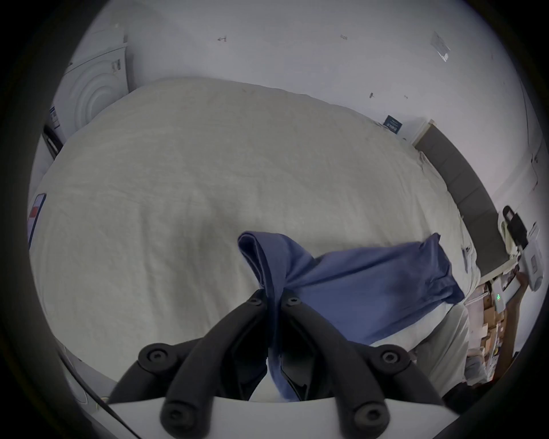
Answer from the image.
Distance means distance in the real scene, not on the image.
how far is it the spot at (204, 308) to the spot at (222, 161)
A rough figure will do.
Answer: 26 cm.
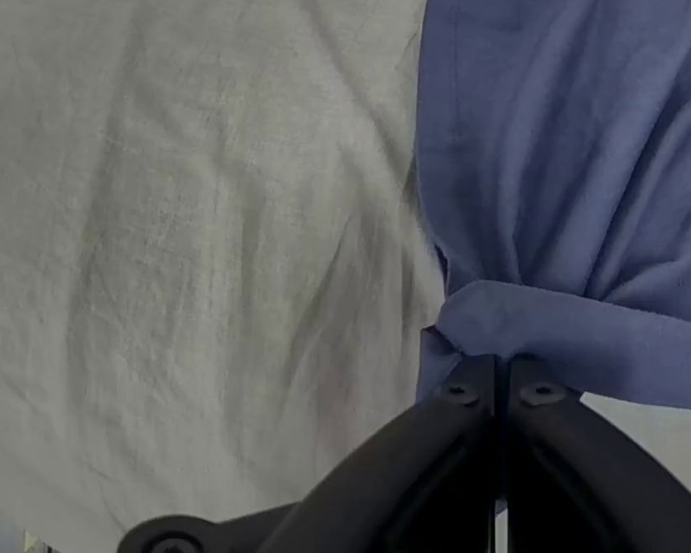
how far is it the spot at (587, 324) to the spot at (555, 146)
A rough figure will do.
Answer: 11 cm.
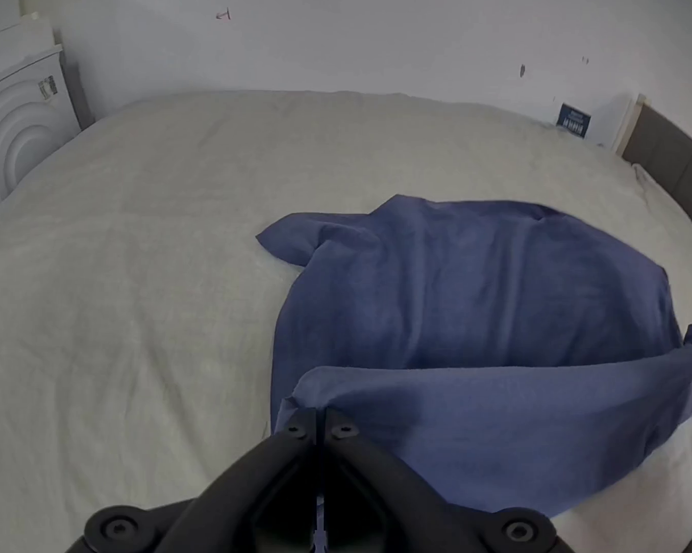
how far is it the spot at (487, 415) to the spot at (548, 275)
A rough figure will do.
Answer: 23 cm.
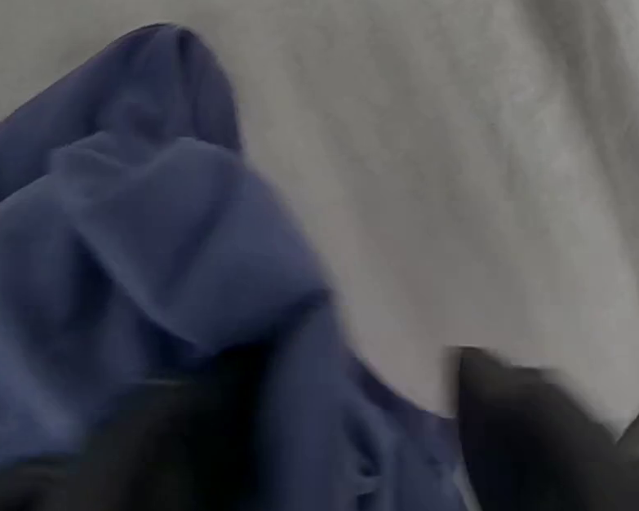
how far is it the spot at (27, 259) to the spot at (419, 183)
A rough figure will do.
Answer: 15 cm.
